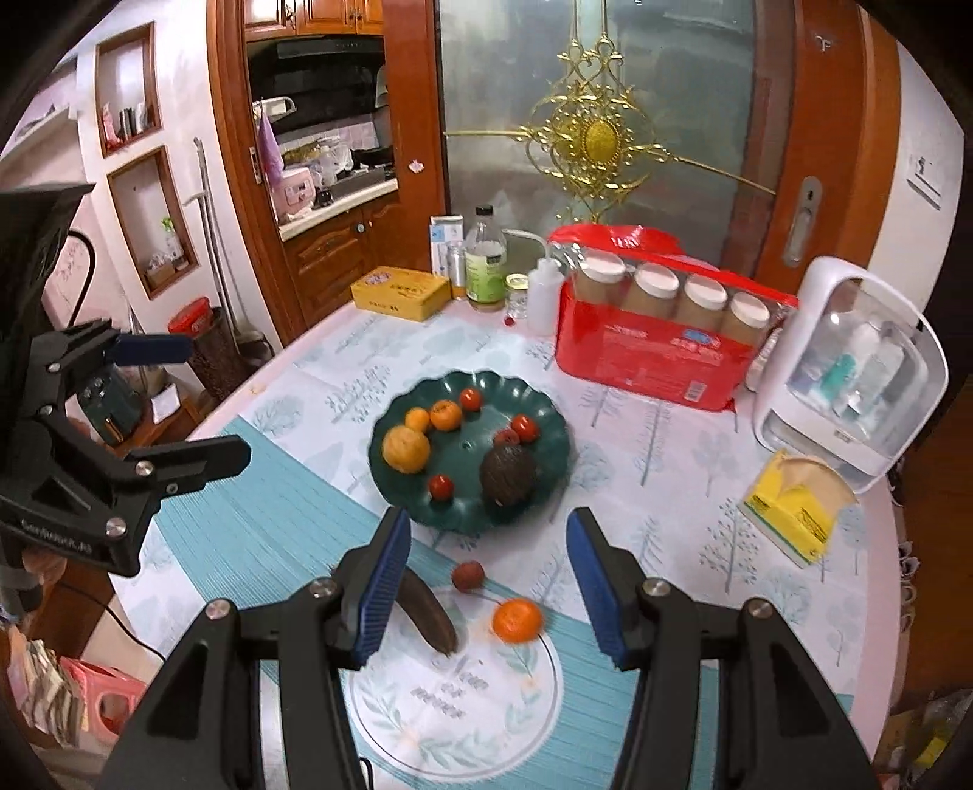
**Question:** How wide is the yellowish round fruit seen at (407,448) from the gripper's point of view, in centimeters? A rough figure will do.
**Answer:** Something like 6 cm.

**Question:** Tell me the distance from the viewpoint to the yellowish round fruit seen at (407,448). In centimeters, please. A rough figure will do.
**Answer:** Close to 40 cm.

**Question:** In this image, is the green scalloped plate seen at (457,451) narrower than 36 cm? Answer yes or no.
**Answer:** Yes.

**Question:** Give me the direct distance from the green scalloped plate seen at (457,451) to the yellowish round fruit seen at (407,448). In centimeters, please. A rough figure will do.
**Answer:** Roughly 7 cm in a straight line.

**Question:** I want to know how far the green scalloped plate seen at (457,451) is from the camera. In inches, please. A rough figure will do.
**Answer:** Roughly 18 in from the viewpoint.

